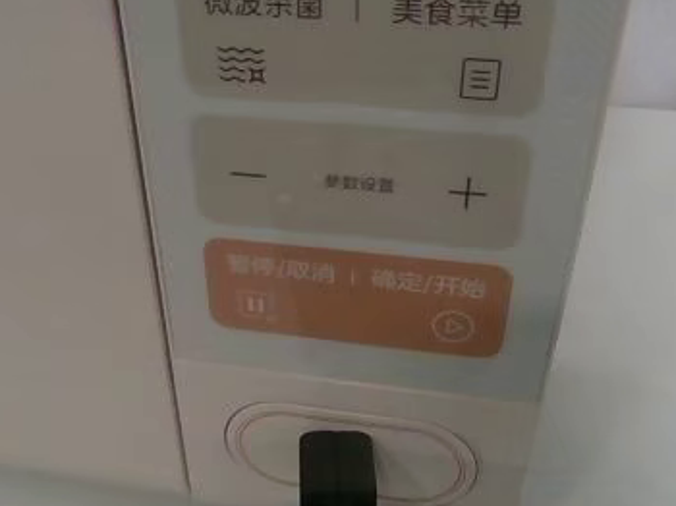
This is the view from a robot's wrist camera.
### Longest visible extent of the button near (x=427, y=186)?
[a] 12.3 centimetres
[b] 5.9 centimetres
b

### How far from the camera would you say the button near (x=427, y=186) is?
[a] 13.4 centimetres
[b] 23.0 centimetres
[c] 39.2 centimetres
a

